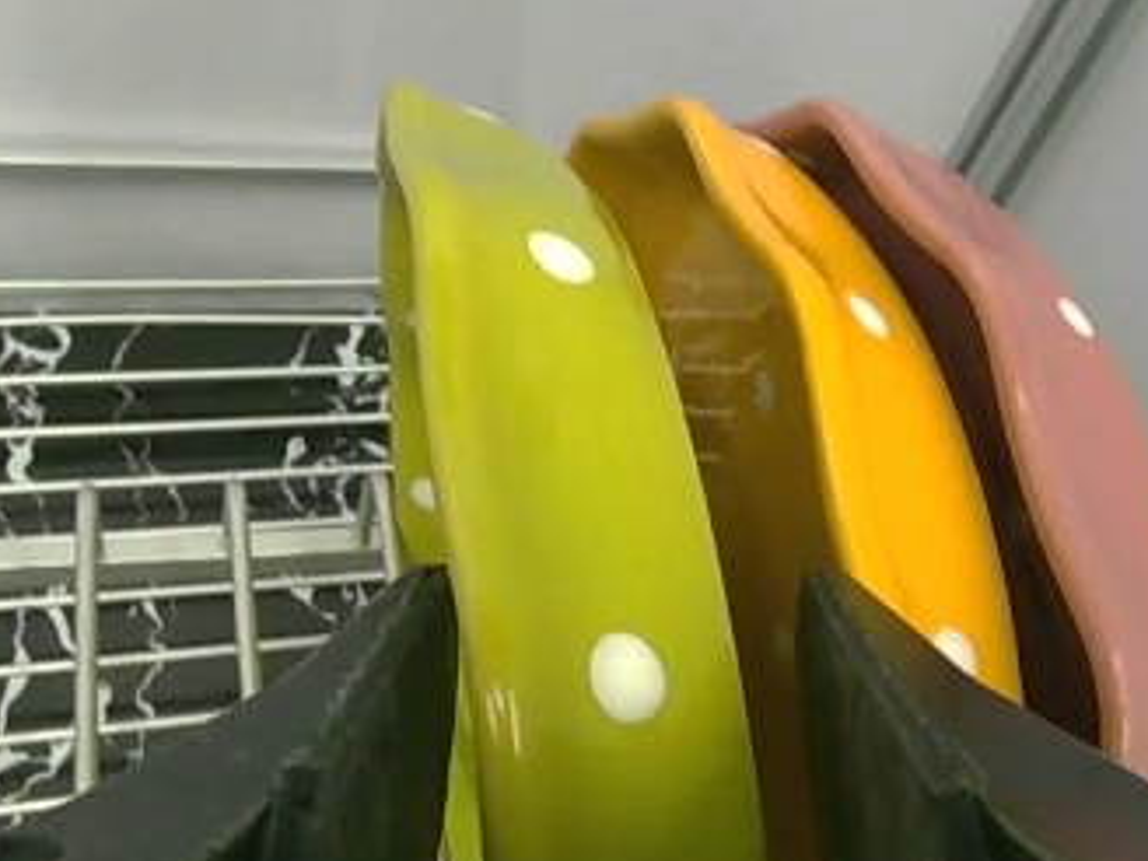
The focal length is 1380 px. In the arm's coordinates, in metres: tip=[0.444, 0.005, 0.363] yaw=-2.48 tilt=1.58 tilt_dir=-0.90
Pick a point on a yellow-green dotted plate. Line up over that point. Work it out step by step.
Yellow-green dotted plate: pixel (544, 463)
Where the gripper would land: (624, 603)
Offset right in the picture ≈ -0.013 m
Offset up in the picture ≈ -0.004 m
Picture right, in the arm's axes = (cos(yaw), sin(yaw)) = (cos(-2.48), sin(-2.48)) = (-0.789, -0.614)
Picture up, in the arm's axes = (-sin(yaw), cos(yaw)) = (0.614, -0.789)
Move = offset right × picture right + offset up × picture up = -0.013 × (-0.789, -0.614) + (-0.004) × (0.614, -0.789) = (0.008, 0.011) m
Target = tip + move = (0.444, 0.005) + (0.008, 0.011) = (0.452, 0.016) m
Distance to move = √(0.008² + 0.011²) = 0.014 m
Lined up already (within 0.02 m)? 0.014 < 0.02, so yes
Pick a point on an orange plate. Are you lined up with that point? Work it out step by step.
Orange plate: pixel (831, 453)
Where the gripper would land: (624, 603)
Offset right in the picture ≈ 0.021 m
Offset up in the picture ≈ 0.016 m
Picture right, in the arm's axes = (cos(yaw), sin(yaw)) = (cos(-2.48), sin(-2.48)) = (-0.789, -0.614)
Picture up, in the arm's axes = (-sin(yaw), cos(yaw)) = (0.614, -0.789)
Move = offset right × picture right + offset up × picture up = 0.021 × (-0.789, -0.614) + 0.016 × (0.614, -0.789) = (-0.007, -0.026) m
Target = tip + move = (0.444, 0.005) + (-0.007, -0.026) = (0.437, -0.021) m
Distance to move = √((-0.007)² + (-0.026)²) = 0.027 m
Lined up (within 0.02 m)? 0.027 ≥ 0.02, so no
